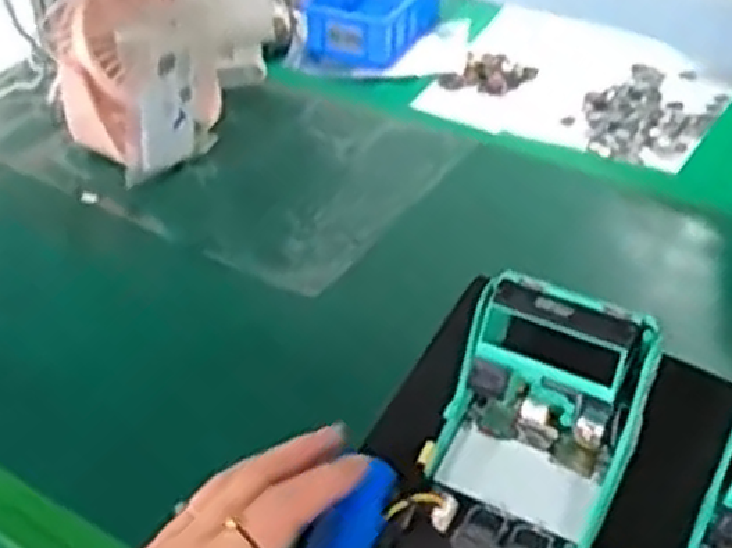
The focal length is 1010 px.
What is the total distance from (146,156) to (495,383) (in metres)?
0.41

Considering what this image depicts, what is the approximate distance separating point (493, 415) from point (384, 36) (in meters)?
0.55

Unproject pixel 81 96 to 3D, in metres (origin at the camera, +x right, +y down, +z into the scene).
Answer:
(-0.205, -0.129, 0.707)

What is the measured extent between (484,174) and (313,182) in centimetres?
13.3

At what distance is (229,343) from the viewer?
0.74 m

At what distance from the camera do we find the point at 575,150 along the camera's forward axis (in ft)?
2.73

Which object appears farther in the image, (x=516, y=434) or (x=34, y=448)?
(x=34, y=448)

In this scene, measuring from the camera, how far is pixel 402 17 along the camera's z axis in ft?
3.14

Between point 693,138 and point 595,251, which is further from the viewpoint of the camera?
point 693,138

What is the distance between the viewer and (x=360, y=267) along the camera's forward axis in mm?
743

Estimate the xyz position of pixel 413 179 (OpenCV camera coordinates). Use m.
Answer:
(0.036, -0.076, 0.786)

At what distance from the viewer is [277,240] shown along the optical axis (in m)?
0.69

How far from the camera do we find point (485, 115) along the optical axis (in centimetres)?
89.3

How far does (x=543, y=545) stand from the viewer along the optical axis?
43.1cm

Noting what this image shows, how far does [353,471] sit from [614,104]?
22.25 inches

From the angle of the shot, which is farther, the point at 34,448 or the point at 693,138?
the point at 693,138

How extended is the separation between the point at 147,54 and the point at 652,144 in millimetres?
416

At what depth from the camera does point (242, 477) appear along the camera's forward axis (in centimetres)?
41.4

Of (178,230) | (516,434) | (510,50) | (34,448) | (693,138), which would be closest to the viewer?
(516,434)

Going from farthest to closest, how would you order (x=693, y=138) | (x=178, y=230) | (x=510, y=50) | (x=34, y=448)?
1. (x=510, y=50)
2. (x=693, y=138)
3. (x=178, y=230)
4. (x=34, y=448)

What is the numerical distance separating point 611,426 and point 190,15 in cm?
45.9

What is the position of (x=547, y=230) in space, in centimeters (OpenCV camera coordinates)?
(13.3, -3.4, 75.4)

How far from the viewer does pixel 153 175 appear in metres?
0.78
